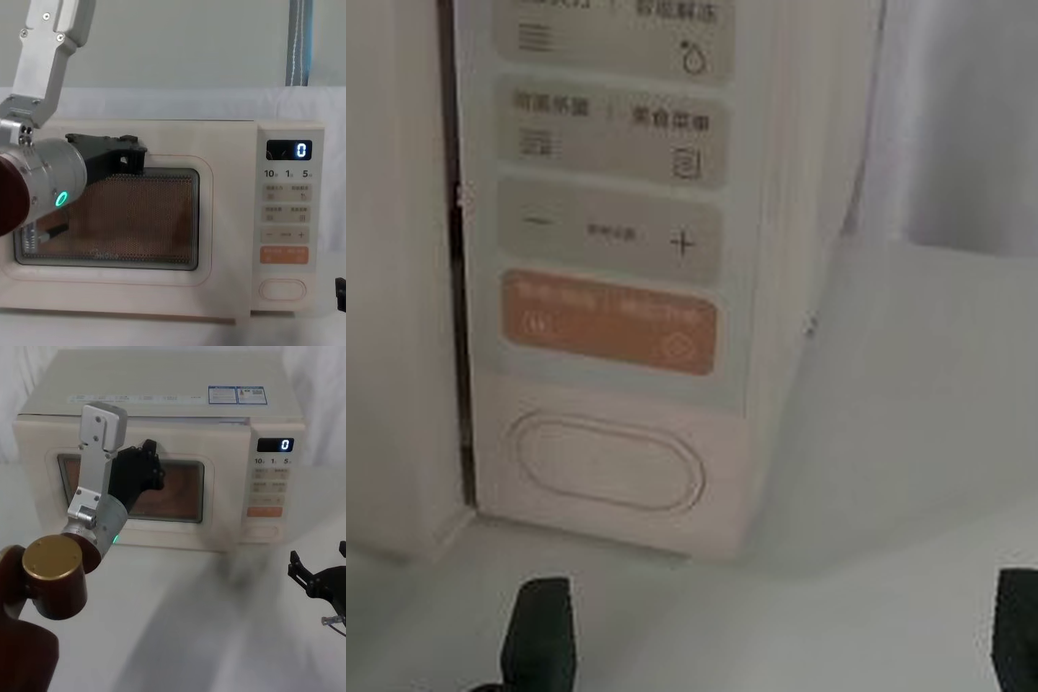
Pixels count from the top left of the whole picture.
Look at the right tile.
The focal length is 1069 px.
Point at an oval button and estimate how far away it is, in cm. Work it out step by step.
Position in the image: (609, 463)
Edge pixels: (508, 438), (703, 483)
Apparent size = √((703 - 508)² + (483 - 438)²) = 200 px
Actual size ≈ 5.8 cm
Distance from the camera = focal length × actual size / apparent size = 1069 × 5.8 / 200 = 31.0 cm
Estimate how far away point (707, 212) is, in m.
0.26
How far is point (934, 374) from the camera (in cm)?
44.1
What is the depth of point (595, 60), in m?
0.25
